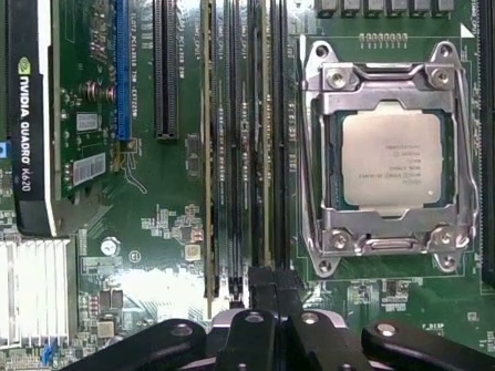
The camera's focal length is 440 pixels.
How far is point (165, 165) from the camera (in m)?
0.190
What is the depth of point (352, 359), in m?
0.089
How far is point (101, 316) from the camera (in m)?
0.188
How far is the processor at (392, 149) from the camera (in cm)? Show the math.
Physical size ≈ 4.9 cm
Edge pixels: (392, 102), (392, 215)
Apparent size = 215 - 102 = 113 px
Depth = focal length · physical size / apparent size = 440 · 4.9 / 113 = 19.1 cm
